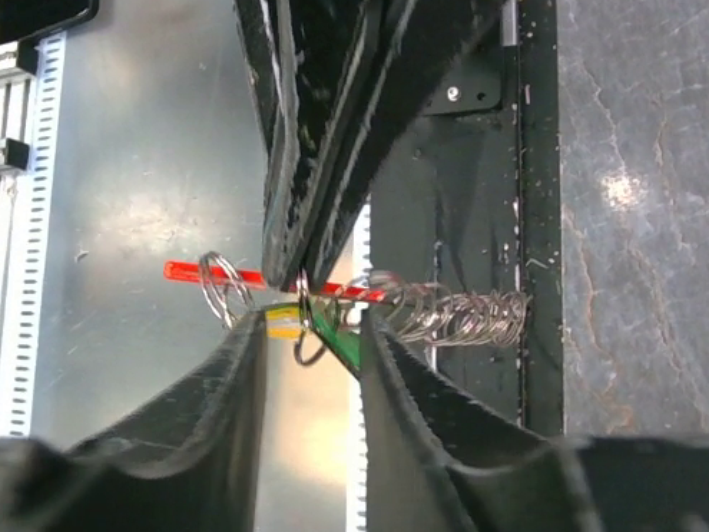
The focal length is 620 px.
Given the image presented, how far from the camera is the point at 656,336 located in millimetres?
419

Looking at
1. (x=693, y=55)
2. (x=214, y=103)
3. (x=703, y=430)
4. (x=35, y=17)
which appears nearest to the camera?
(x=703, y=430)

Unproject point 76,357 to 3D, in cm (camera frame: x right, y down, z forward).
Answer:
(-27.0, 8.9, 58.5)

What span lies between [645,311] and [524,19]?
0.238 metres

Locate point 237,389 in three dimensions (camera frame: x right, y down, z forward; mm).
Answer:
(-18, 19, 96)

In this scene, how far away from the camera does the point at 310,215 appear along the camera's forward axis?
0.119 m

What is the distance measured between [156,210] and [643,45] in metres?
0.425

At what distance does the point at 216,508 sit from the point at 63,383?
1.927 ft

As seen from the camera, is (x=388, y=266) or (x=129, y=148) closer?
(x=388, y=266)

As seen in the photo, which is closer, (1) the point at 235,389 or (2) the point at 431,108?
(1) the point at 235,389

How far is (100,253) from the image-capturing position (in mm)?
590

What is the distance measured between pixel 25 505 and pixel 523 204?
45.8 centimetres

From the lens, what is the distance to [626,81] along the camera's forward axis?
44.4 centimetres

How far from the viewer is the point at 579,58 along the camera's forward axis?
0.457m

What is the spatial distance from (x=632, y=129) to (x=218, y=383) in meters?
0.419

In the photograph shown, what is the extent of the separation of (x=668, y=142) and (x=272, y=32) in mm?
390

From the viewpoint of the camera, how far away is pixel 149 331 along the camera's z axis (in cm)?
55.9

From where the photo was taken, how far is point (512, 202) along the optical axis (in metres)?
0.461

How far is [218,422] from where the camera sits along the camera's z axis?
8.3 cm

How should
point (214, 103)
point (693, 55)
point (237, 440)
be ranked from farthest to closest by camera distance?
point (214, 103) > point (693, 55) > point (237, 440)

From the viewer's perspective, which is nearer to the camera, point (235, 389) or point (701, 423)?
point (235, 389)

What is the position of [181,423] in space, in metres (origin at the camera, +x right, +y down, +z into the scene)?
(-0.023, 0.021, 0.082)

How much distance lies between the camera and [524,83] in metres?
0.478
